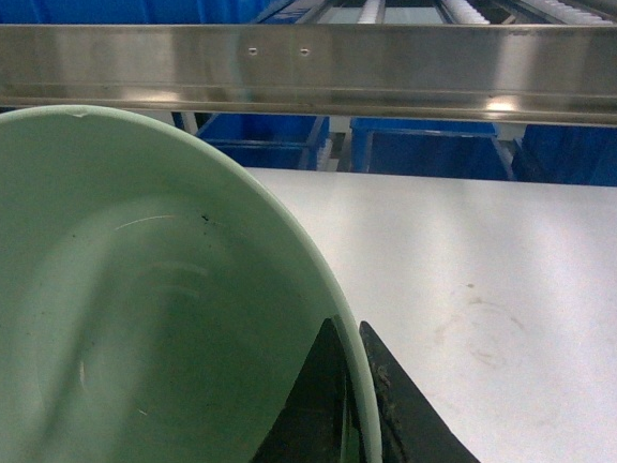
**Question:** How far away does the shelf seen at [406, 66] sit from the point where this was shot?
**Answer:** About 0.464 meters from the camera.

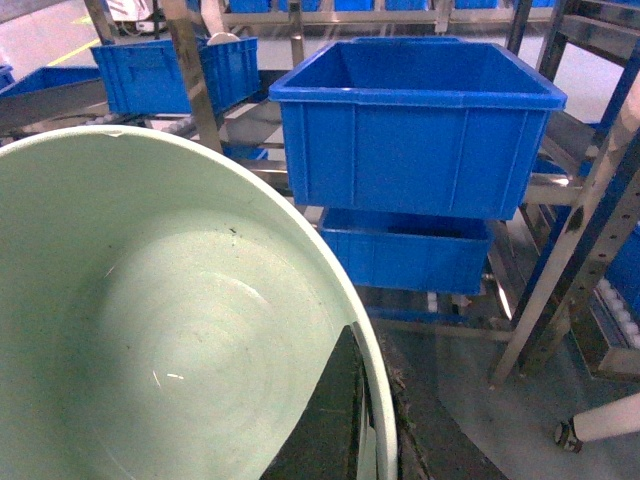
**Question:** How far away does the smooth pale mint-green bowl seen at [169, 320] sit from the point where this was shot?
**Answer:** About 0.119 meters from the camera.

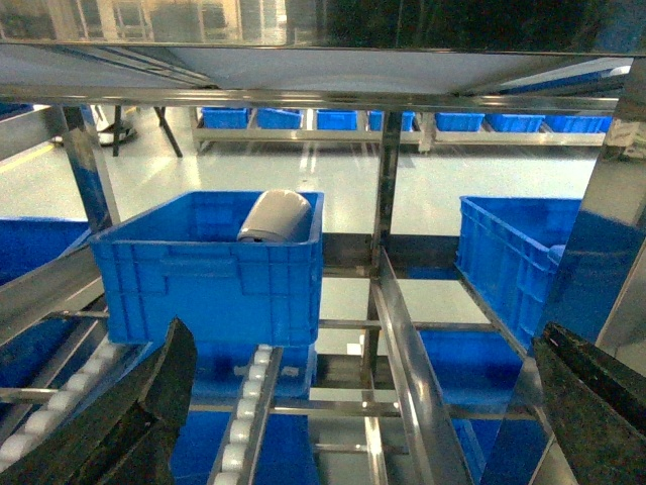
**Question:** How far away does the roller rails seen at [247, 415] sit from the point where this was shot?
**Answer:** About 0.482 meters from the camera.

